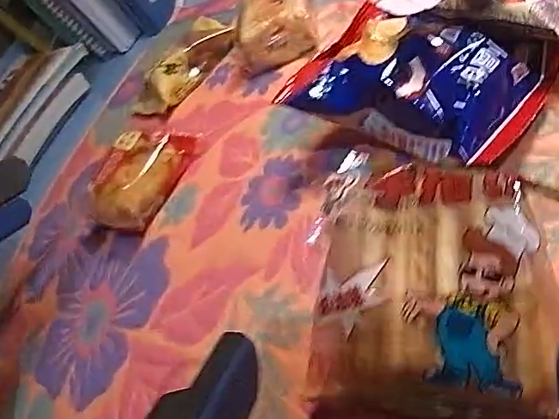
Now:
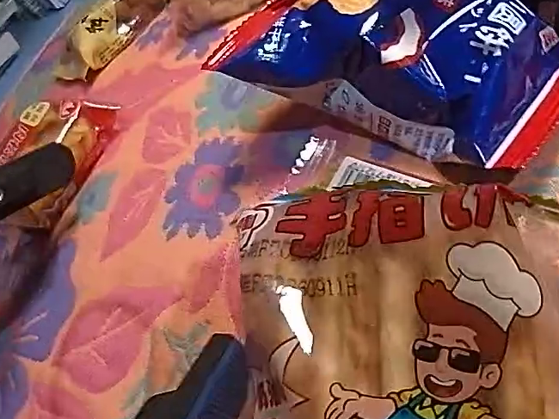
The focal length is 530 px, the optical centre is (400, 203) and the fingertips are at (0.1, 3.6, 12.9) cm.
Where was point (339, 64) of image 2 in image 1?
[368, 98]
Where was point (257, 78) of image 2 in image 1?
[313, 110]
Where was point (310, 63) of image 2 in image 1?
[349, 98]
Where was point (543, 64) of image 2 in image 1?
[516, 91]
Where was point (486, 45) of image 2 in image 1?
[467, 81]
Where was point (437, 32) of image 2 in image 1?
[436, 73]
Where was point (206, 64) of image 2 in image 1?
[274, 101]
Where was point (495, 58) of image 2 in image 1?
[474, 90]
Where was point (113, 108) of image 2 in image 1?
[195, 136]
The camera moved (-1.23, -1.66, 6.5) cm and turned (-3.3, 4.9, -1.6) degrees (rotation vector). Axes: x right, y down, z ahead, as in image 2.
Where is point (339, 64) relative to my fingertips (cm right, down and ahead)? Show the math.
Match in image 1: (368, 98)
Lens distortion: too large to triangulate
Depth by eye ≈ 15.1 cm
Right of the camera ≈ -1.8 cm
Down from the camera ≈ -4.1 cm
Offset = (right, down, depth) - fingertips = (-1.8, -4.1, 15.1) - (0.1, 3.6, 12.9) = (-1.9, -7.7, 2.2) cm
Would closing now pinch that exact spot? no
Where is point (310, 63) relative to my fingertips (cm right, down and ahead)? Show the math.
Match in image 1: (349, 98)
Lens distortion: small
Without the rotation = (349, 98) rotated by (3.3, -4.9, 1.6) degrees = (305, 62)
Parallax in x = 305 - 310 = -5 px, too small to triangulate
Depth by eye ≈ 15.1 cm
Right of the camera = (x - centre x) * depth / focal length = (310 - 400) * 15.1 / 530 = -2.6 cm
Down from the camera = (y - centre y) * depth / focal length = (63 - 203) * 15.1 / 530 = -4.0 cm
Offset = (right, down, depth) - fingertips = (-2.6, -4.0, 15.1) - (0.1, 3.6, 12.9) = (-2.7, -7.6, 2.2) cm
Would closing now pinch that exact spot? no
